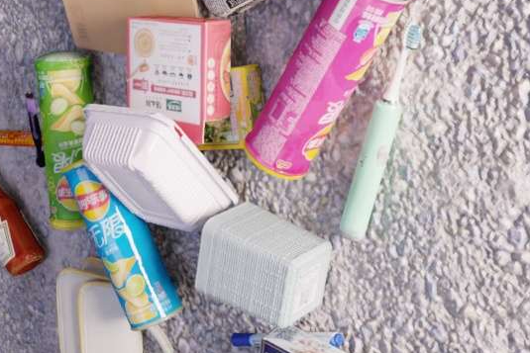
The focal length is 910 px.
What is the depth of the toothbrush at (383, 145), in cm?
85.8
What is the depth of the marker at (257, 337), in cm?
99.6
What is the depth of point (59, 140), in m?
1.108
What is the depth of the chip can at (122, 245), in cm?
107.9
